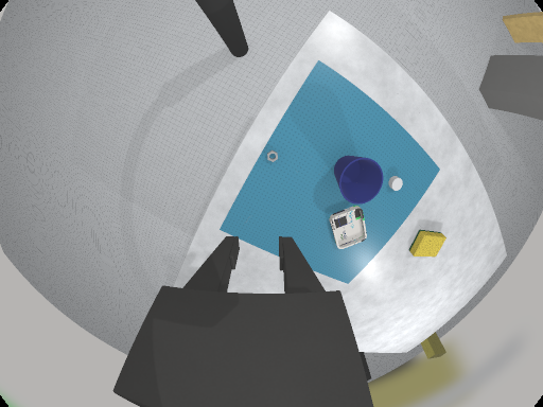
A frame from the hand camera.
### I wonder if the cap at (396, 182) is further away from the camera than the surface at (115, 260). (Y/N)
N

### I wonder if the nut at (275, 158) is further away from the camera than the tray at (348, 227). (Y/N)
N

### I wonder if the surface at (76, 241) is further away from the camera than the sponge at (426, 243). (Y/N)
Y

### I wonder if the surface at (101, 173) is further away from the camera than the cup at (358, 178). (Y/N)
Y

